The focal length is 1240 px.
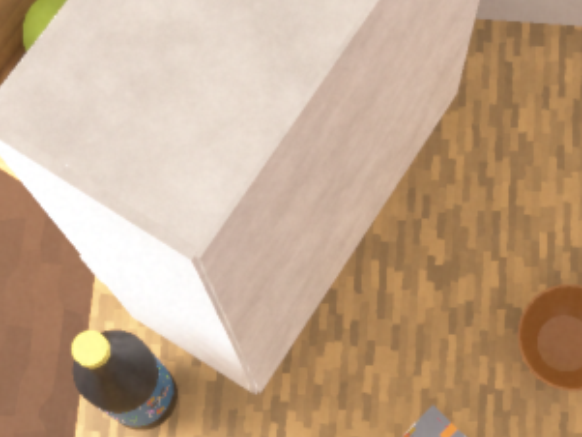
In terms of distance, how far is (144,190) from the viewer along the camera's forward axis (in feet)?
2.629

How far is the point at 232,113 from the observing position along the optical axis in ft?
2.670

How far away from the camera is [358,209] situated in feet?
4.182

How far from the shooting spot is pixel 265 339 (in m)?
1.201

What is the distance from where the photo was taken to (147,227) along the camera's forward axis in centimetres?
79.4

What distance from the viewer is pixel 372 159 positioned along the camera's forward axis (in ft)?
3.854

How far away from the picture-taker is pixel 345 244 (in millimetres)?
1326

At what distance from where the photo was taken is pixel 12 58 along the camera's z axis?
1089 mm

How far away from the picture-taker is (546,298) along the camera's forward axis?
136.3 centimetres
